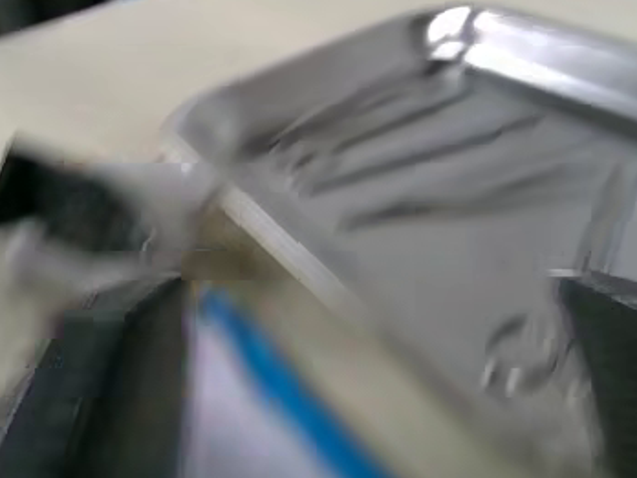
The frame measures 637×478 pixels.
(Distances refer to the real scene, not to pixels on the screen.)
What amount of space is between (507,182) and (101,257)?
0.624 ft

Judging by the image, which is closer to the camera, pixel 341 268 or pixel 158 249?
pixel 158 249

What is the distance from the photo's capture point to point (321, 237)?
1.014 feet

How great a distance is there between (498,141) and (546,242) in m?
0.093

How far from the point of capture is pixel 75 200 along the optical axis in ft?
0.711

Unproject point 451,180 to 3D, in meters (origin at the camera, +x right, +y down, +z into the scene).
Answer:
(0.062, -0.028, 0.340)

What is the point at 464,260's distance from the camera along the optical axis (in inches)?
11.31

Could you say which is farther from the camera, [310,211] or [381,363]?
[310,211]

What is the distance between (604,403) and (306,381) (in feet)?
0.546

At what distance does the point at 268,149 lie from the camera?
14.66 inches

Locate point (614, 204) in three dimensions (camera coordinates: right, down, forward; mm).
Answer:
(123, -15, 302)

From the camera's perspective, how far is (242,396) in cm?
24.3

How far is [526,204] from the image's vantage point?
31.3 cm

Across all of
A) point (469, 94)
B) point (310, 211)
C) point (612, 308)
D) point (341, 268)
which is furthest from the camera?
point (469, 94)

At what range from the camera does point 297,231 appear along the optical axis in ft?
0.976

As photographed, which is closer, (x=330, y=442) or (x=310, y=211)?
(x=330, y=442)

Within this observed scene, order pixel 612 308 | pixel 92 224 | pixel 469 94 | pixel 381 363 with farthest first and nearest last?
pixel 469 94 → pixel 381 363 → pixel 92 224 → pixel 612 308

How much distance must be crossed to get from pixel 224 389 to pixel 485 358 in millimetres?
89

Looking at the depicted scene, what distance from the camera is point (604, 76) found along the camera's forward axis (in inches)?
14.10

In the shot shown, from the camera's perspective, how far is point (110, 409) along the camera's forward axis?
0.065 m

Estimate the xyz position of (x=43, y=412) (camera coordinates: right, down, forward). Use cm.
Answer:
(-2.4, 1.5, 6.2)

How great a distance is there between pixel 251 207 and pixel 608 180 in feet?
0.512

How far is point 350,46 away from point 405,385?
213 millimetres
